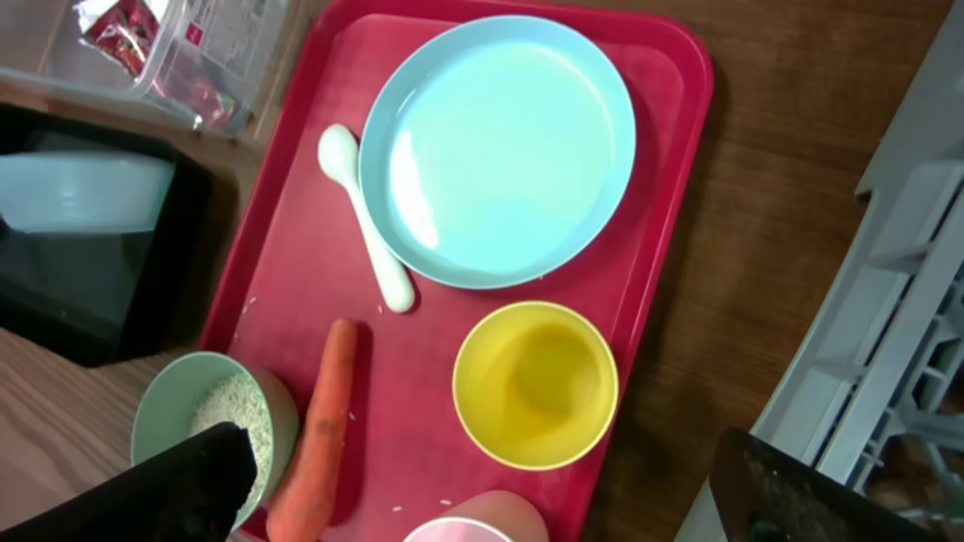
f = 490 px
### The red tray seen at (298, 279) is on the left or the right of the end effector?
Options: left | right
left

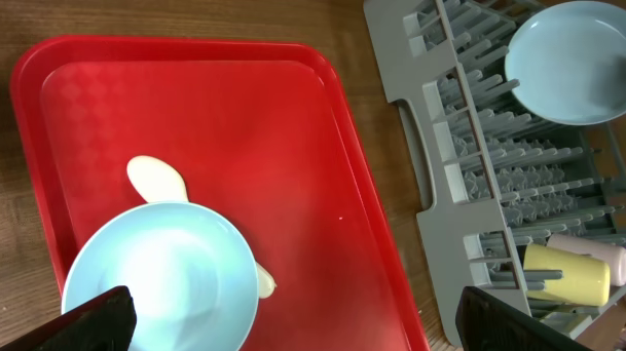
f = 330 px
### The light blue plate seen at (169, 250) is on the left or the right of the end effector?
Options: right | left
left

